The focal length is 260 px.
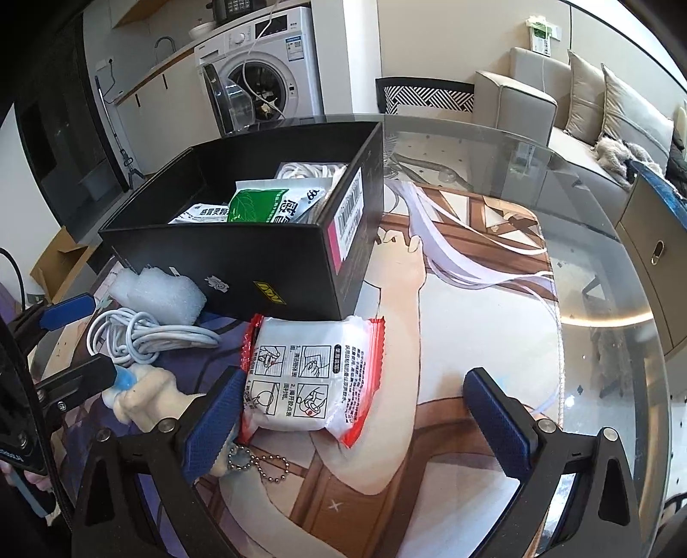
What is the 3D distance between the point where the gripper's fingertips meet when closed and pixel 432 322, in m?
0.047

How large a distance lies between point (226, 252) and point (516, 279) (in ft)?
0.552

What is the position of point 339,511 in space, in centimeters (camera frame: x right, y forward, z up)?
(-0.7, 8.5, -9.2)

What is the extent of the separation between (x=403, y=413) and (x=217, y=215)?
0.622ft

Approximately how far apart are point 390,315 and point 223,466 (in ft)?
0.381

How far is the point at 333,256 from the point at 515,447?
9.1 centimetres

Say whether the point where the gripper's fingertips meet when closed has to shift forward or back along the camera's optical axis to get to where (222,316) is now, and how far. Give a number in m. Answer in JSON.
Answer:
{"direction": "forward", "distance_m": 0.023}

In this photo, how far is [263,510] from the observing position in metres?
0.085

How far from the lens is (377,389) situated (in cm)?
10.8

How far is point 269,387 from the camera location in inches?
3.94

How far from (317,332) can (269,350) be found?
0.92 inches

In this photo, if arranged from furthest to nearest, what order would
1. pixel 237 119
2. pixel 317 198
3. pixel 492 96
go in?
pixel 237 119
pixel 492 96
pixel 317 198

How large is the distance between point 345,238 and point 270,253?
0.105 feet

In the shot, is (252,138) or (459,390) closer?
(459,390)

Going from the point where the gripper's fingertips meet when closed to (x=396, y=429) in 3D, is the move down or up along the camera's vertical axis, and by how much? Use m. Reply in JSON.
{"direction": "down", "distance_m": 0.023}

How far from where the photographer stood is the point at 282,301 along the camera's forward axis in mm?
118

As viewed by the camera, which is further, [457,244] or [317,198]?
[457,244]

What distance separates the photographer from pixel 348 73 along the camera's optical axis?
2.434 ft

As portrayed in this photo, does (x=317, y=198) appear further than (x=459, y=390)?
Yes

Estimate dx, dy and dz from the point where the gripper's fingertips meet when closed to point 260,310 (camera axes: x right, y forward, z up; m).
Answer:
(-0.051, 0.002, 0.030)

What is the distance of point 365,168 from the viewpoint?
0.395ft

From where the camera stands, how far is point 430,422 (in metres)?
0.107

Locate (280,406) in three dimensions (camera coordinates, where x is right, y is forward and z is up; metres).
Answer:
(-0.030, 0.095, -0.043)

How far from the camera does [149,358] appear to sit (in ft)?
0.391

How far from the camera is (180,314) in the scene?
117 mm

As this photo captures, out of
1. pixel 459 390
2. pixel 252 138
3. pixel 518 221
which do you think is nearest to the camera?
pixel 459 390

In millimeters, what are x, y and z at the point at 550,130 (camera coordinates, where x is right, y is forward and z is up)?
(570, 494, 492)
